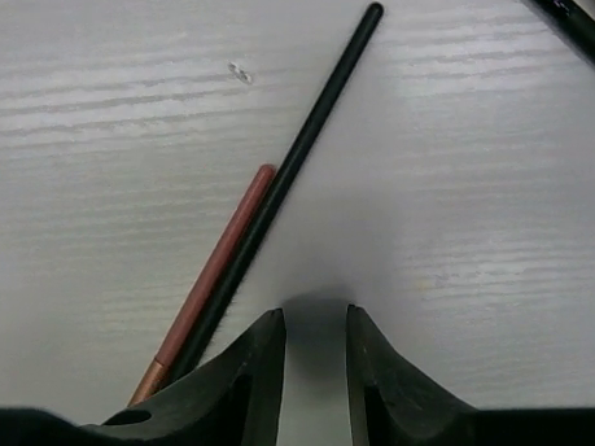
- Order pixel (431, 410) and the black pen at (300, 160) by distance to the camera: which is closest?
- pixel (431, 410)
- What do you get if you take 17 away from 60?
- 43
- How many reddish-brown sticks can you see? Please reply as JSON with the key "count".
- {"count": 1}
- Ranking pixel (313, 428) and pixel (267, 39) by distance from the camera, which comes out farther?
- pixel (313, 428)
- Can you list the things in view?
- Black stick, reddish-brown stick, part of another black object, dark gripper fingers, pale grained surface
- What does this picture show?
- A thin black stick and a shorter reddish-brown one lie side by side on a pale, wood-grained surface, with a dark gripper at the bottom edge.
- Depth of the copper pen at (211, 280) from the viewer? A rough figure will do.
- ~15 cm
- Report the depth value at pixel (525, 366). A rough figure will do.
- ~15 cm
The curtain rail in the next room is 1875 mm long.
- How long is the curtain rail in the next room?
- The curtain rail is 1875 mm long.
